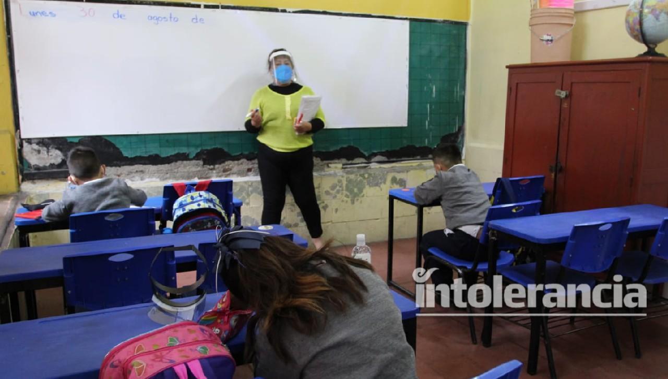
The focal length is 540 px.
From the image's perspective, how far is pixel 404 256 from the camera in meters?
4.89

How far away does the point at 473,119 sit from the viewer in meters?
5.78

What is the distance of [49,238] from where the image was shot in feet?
14.0

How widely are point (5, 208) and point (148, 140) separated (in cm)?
120

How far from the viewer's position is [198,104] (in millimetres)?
4613

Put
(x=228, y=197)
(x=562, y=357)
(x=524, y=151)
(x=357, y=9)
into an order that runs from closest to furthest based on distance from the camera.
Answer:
(x=562, y=357) < (x=228, y=197) < (x=524, y=151) < (x=357, y=9)

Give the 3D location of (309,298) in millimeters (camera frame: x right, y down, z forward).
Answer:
(-54, 237, 1173)

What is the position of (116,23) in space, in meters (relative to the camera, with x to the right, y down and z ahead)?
(-1.71, -1.30, 4.24)

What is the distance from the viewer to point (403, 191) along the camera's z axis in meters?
4.02

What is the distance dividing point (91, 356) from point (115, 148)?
10.9 ft

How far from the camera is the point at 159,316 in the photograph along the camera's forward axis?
1636 mm

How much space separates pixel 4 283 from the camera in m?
2.02

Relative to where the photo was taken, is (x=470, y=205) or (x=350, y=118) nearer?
(x=470, y=205)

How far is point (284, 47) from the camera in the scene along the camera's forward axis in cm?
485

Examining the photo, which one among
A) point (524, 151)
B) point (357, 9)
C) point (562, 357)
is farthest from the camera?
point (357, 9)

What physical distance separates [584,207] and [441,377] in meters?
1.93

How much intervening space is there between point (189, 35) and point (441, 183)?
8.14 ft

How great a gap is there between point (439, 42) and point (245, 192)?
2519 millimetres

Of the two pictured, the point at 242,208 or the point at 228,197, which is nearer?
the point at 228,197

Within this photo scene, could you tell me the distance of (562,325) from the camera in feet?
10.9

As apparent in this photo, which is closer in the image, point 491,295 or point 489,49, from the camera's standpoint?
point 491,295

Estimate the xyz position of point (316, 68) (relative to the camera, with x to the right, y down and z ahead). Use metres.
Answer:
(-0.16, -1.13, 5.02)

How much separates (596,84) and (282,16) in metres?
2.64
